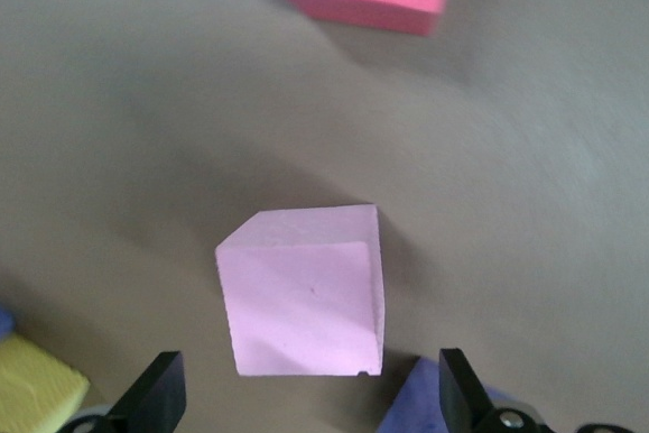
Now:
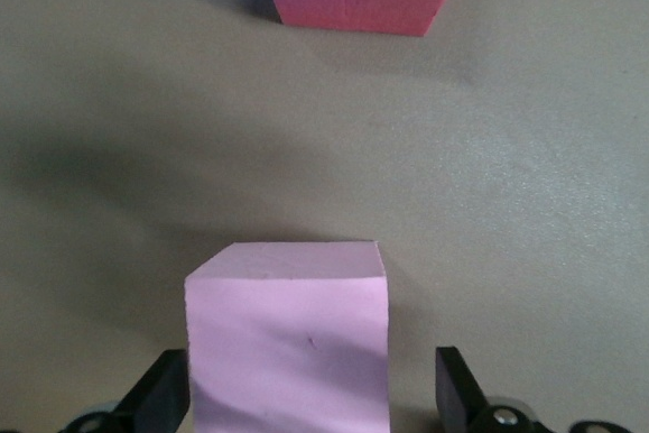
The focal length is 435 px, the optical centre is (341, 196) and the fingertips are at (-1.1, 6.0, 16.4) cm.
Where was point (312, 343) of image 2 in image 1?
[314, 292]
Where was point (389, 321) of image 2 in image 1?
[379, 272]
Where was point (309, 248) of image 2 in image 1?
[318, 214]
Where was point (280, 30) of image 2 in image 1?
[303, 21]
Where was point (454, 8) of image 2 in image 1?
[456, 9]
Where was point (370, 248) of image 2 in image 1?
[367, 212]
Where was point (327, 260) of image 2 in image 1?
[327, 223]
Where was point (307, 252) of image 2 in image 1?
[314, 218]
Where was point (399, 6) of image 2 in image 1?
[398, 18]
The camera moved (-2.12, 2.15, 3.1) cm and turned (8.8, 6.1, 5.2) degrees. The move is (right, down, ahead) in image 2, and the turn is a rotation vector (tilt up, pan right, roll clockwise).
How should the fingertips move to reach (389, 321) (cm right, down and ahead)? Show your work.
Match in image 1: (379, 272)
Lens distortion: small
Corrected for the turn = (379, 272) rotated by (-8.8, -6.1, -5.2) degrees = (343, 341)
Shift in x = 343 - 389 = -46 px
Pixels from centre = 343 - 341 = 2 px
Depth = (focal length * move right - pixels from centre * move ahead) / shift = (435 * (-2.12) - 2 * 3.1) / (-46) = (-922.2 - 6.2) / (-46) = -928.4 / (-46) = 20.2 cm
Right of the camera = (x - centre x) * depth / focal length = (389 - 341) * 20.2 / 435 = 2.2 cm
Down from the camera = (y - centre y) * depth / focal length = (321 - 196) * 20.2 / 435 = 5.8 cm
From the fingertips = (right, down, depth) - fingertips = (2.2, 5.8, 20.2) - (-1.1, 6.0, 16.4) = (3.3, -0.2, 3.8) cm
Between the fingers? no
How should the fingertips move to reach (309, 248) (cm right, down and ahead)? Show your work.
Match in image 1: (318, 214)
Lens distortion: small
Corrected for the turn = (318, 214) rotated by (-8.8, -6.1, -5.2) degrees = (275, 287)
Shift in y = 287 - 248 = 39 px
Pixels from centre = 287 - 196 = 91 px
Depth = (focal length * move down - pixels from centre * move ahead) / shift = (435 * 2.15 - 91 * 3.1) / 39 = (935.25 - 282.1) / 39 = 653.15 / 39 = 16.7 cm
Right of the camera = (x - centre x) * depth / focal length = (309 - 341) * 16.7 / 435 = -1.2 cm
Down from the camera = (y - centre y) * depth / focal length = (248 - 196) * 16.7 / 435 = 2.0 cm
From the fingertips = (right, down, depth) - fingertips = (-1.2, 2.0, 16.7) - (-1.1, 6.0, 16.4) = (-0.1, -4.0, 0.3) cm
Between the fingers? no
